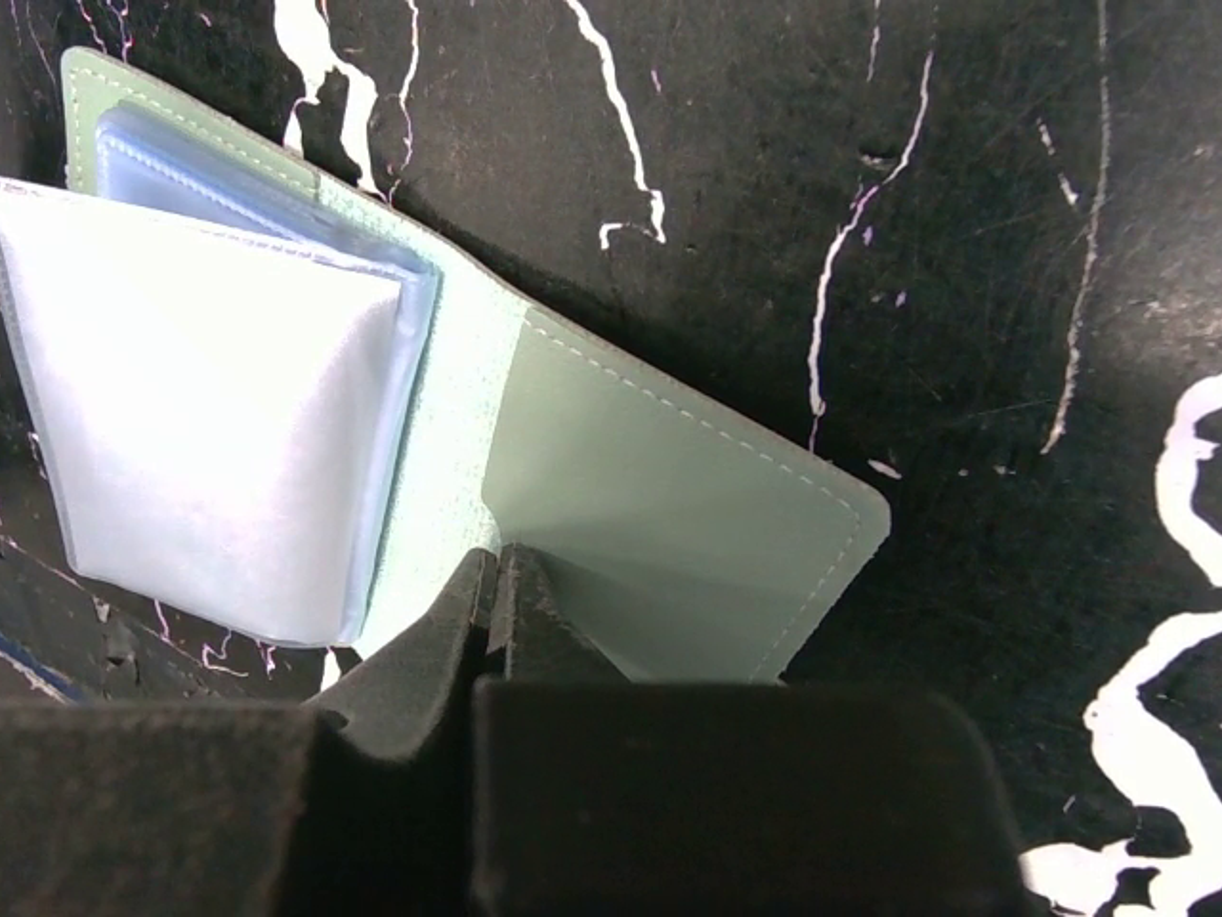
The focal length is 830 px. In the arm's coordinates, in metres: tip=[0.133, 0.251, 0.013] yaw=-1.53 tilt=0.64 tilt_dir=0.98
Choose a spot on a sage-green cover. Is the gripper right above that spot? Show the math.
Sage-green cover: pixel (667, 505)
Where the gripper would land: (516, 547)
Offset right in the picture: about 0.031 m
Offset up in the picture: about 0.022 m
Picture right, in the arm's axes = (cos(yaw), sin(yaw)) = (cos(-1.53), sin(-1.53)) = (0.041, -0.999)
Picture up, in the arm's axes = (-sin(yaw), cos(yaw)) = (0.999, 0.041)
Move = offset right * picture right + offset up * picture up = 0.031 * (0.041, -0.999) + 0.022 * (0.999, 0.041) = (0.023, -0.030) m
New position = tip + move = (0.133, 0.251) + (0.023, -0.030) = (0.156, 0.221) m
Length of the move = sqrt(0.023^2 + (-0.030)^2) = 0.038 m
Lined up (within 0.02 m)? 0.038 >= 0.02, so no
